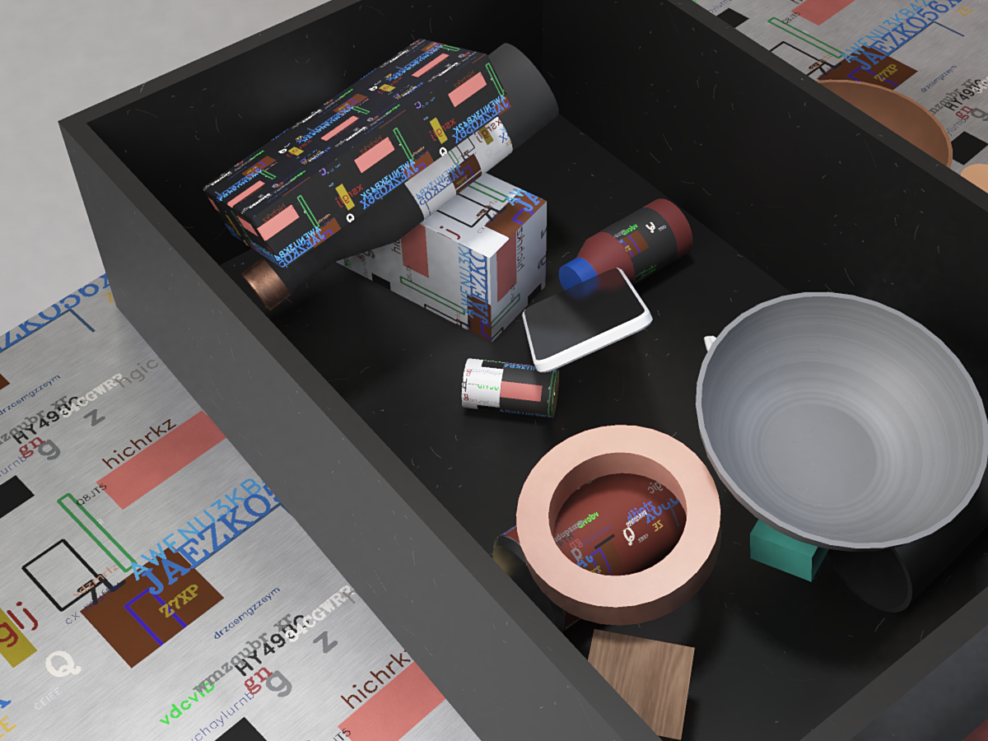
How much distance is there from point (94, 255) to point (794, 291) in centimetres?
151.3

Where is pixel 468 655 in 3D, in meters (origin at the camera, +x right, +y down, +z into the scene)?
(-0.013, 0.148, 0.730)

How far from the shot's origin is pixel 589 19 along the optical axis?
41.29 inches

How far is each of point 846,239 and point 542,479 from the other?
11.59 inches

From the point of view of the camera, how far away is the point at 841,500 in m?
0.787

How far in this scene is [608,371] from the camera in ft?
3.163

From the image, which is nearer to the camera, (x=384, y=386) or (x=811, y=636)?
(x=811, y=636)

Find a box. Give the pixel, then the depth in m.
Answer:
[356,149], 0.821 m

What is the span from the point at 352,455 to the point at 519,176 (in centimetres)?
43.3

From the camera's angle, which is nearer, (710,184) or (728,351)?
(728,351)

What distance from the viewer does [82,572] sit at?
867mm

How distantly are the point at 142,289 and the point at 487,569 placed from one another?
0.376 metres

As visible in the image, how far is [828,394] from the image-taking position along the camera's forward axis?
82.2 centimetres

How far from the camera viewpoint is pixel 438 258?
956 mm

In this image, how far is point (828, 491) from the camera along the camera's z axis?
0.789m

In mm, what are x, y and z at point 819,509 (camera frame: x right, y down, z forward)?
(182, 77, 782)

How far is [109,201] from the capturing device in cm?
87.9

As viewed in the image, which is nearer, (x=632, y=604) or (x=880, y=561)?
(x=632, y=604)
